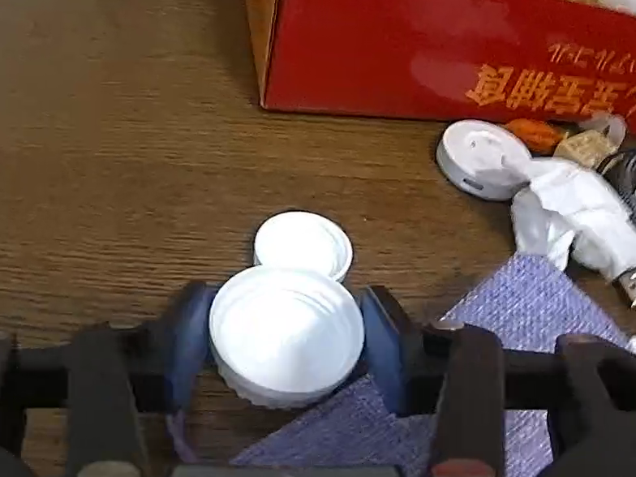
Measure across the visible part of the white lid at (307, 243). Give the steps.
True span ~ 3.0 cm
Endpoints: (257, 233), (351, 252)
Span in pixels = sqrt((351 - 257)**2 + (252 - 233)**2) = 96 px
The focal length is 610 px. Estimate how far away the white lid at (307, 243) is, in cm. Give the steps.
Depth = focal length * true span / span in pixels = 610 * 3.0 / 96 = 19.1 cm
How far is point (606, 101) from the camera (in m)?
0.265
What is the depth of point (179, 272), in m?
0.183
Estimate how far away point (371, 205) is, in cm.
21.8
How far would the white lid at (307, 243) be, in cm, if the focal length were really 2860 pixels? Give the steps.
Depth = focal length * true span / span in pixels = 2860 * 3.0 / 96 = 89.4 cm
